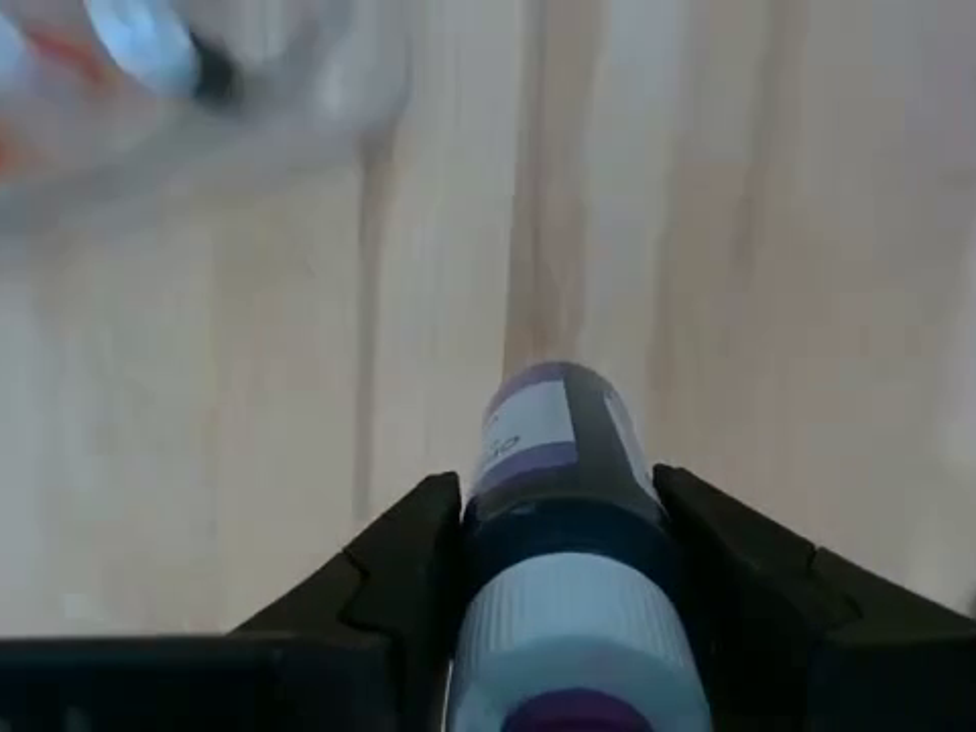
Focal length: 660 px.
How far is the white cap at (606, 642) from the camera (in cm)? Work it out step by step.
True size ≈ 2.4 cm
Opposite edges: (460, 642), (686, 642)
Size in the image = 686 - 460 = 226 px
Distance from the camera = focal length × true size / size in the image = 660 × 2.4 / 226 = 7.0 cm
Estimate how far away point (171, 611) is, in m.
0.23
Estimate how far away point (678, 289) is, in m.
0.20
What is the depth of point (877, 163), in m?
0.19
